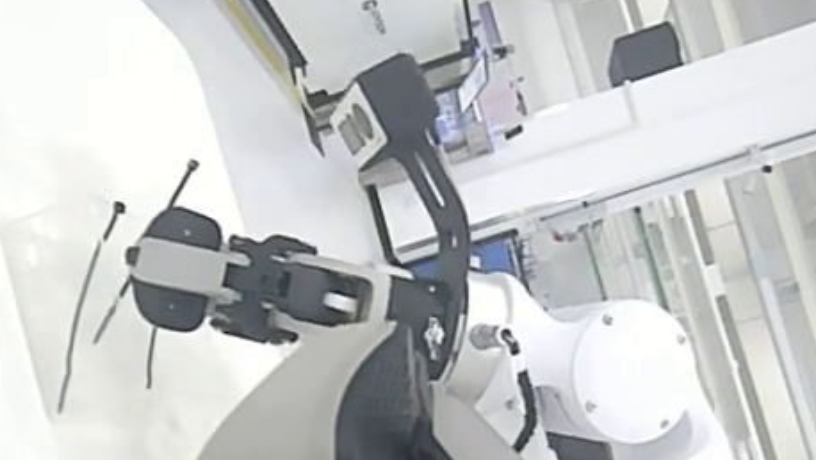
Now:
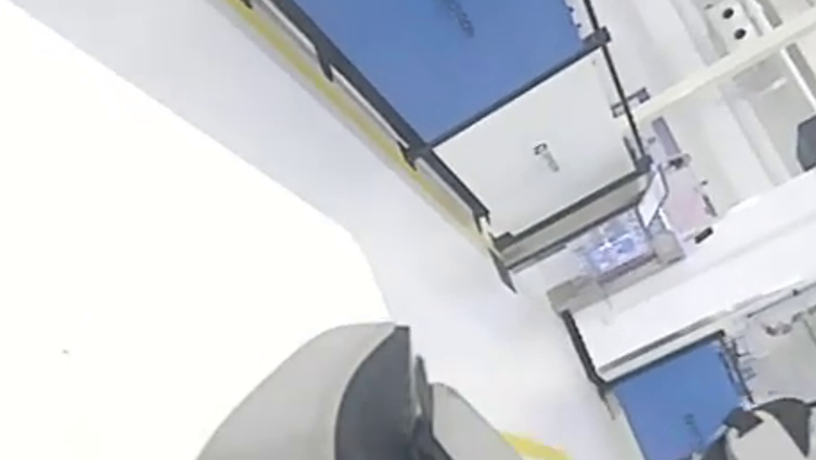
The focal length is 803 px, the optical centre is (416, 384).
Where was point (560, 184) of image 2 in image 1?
[383, 48]
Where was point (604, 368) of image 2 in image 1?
[401, 249]
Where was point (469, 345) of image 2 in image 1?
[278, 207]
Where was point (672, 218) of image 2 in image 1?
[486, 109]
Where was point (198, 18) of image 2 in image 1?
out of view
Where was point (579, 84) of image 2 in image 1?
out of view
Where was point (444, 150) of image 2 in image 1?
out of view
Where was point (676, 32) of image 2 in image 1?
out of view
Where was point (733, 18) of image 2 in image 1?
out of view
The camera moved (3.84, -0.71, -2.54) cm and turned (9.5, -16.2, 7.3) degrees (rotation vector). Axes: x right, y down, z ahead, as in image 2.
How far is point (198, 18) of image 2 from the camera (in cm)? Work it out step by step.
In image 1: out of view, so can't triangulate
Depth by eye ≈ 204.3 cm
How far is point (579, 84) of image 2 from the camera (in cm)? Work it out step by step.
In image 1: out of view, so can't triangulate
Depth by eye ≈ 313.9 cm
